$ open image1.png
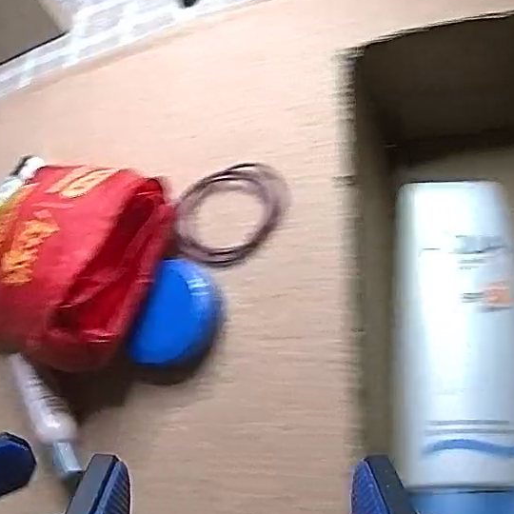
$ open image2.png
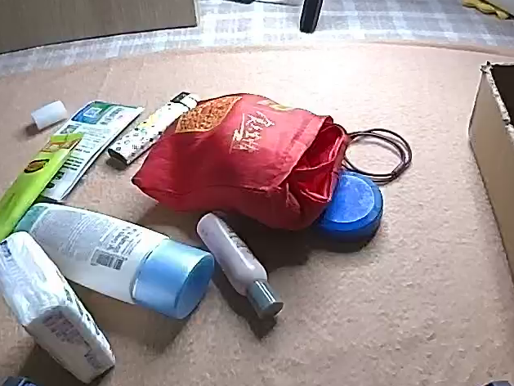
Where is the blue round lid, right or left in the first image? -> Left
